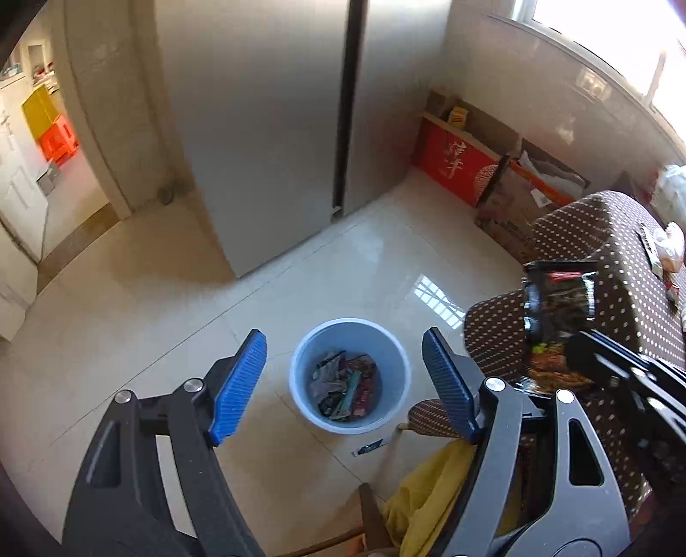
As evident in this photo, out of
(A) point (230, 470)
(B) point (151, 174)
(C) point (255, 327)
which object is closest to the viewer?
(A) point (230, 470)

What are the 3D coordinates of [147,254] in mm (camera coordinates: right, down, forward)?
(-810, -48, 872)

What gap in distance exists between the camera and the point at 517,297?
0.258m

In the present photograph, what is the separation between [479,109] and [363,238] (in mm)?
879

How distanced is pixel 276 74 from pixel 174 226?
831 millimetres

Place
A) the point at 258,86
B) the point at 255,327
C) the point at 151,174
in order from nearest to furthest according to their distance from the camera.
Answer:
1. the point at 258,86
2. the point at 255,327
3. the point at 151,174

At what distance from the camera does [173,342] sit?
70.6 cm

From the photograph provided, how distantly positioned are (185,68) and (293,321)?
72.2 centimetres

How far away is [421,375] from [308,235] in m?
0.607

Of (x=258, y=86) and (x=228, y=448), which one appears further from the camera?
(x=228, y=448)

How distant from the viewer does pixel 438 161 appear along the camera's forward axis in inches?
45.76

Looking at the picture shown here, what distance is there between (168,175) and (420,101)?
1.167 m

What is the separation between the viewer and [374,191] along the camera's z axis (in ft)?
3.456

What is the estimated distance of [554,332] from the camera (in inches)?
4.04

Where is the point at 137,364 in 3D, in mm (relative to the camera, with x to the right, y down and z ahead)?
(-687, 329, 638)

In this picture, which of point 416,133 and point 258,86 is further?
point 416,133

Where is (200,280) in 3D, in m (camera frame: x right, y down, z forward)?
(-0.506, 0.050, 0.841)

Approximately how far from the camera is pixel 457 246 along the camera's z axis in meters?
1.034

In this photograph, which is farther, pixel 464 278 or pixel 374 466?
pixel 464 278

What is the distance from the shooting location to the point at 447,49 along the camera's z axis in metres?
0.892

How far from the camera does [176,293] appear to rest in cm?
80.1

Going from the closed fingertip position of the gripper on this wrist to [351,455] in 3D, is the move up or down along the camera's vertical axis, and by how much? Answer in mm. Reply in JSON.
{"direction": "down", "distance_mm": 480}

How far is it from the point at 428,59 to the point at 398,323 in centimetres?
91.6

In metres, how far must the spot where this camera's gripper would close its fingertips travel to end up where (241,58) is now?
0.490

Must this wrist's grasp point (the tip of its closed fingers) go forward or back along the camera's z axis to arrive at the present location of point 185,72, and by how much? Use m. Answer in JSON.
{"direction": "forward", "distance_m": 0.156}

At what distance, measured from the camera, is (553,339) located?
101 millimetres

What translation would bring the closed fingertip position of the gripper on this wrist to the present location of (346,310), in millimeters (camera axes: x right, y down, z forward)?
(7, 106, 706)
